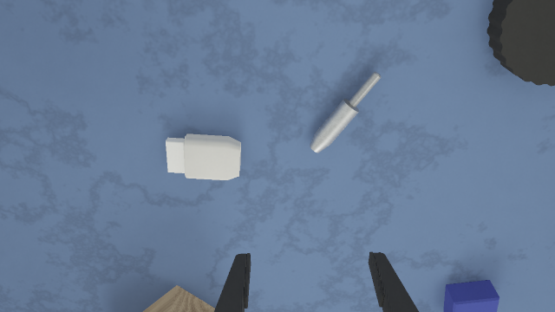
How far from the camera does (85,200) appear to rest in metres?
0.22

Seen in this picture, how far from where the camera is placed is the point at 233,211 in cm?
22.4

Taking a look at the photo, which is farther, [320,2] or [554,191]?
[554,191]

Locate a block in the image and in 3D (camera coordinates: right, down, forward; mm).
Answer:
[471,297], at (114, 84, 244)

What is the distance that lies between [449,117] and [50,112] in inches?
7.33

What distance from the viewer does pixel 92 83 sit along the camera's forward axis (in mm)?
185

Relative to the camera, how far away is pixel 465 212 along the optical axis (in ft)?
0.74

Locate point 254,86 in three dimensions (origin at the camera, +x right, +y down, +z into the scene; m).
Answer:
(-0.010, -0.031, 0.186)

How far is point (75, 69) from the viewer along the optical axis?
18.1cm

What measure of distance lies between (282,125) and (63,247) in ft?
0.48

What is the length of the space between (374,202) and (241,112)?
0.285 ft

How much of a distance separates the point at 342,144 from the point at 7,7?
0.15 meters

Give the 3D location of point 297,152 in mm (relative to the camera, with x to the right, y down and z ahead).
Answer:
(10, -2, 205)

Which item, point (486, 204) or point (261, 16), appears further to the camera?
point (486, 204)

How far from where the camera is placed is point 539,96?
19.0 cm

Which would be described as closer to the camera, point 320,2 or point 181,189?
point 320,2

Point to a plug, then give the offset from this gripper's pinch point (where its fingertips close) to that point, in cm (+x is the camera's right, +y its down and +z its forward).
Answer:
[341, 116], offset (1.7, -5.4, 3.8)

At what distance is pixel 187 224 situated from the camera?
22.9 cm

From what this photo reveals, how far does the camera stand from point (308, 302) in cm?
26.3
